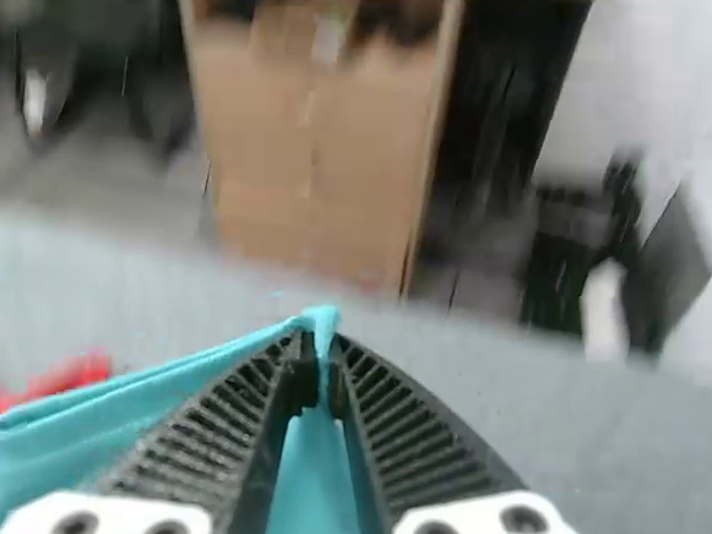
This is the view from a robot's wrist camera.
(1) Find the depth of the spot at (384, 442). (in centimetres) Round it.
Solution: 9 centimetres
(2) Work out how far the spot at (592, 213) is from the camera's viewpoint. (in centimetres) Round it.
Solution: 143 centimetres
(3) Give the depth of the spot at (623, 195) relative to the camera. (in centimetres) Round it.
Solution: 141 centimetres
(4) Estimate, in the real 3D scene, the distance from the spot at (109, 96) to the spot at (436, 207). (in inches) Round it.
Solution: 47 inches
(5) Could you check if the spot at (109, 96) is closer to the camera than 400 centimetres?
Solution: yes
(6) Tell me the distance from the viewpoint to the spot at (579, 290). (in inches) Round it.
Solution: 51 inches
